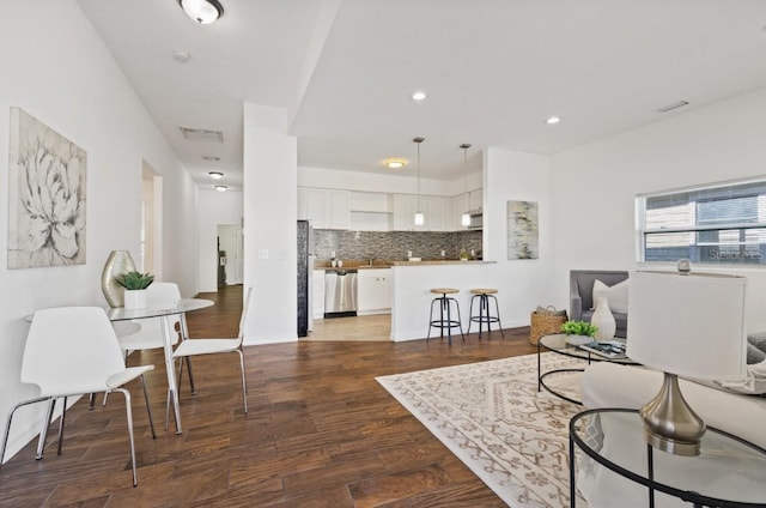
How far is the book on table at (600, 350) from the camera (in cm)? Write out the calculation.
Opposite edges: (579, 346), (625, 346)
Real span ≈ 34.4 cm
Span in the image = 625 - 579 = 46 px
Focal length ≈ 340 px
Distance from the camera = focal length * real span / span in the image = 340 * 34.4 / 46 = 254.3 cm
